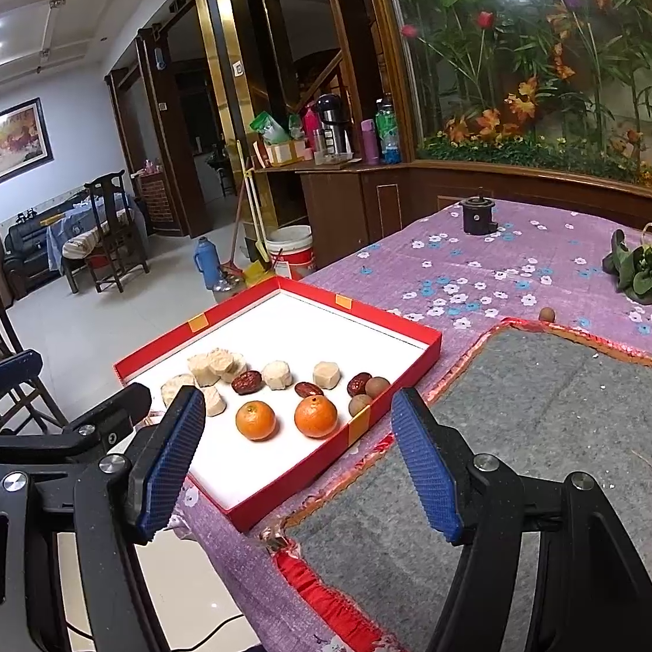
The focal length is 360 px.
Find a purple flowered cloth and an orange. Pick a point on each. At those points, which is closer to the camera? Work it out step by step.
Purple flowered cloth: pixel (450, 280), depth: about 49.0 cm
Orange: pixel (314, 417), depth: about 27.0 cm
Comparison: 27.0 < 49.0
Closer: orange
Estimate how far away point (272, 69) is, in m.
2.06
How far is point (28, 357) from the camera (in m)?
0.19
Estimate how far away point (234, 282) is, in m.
2.26
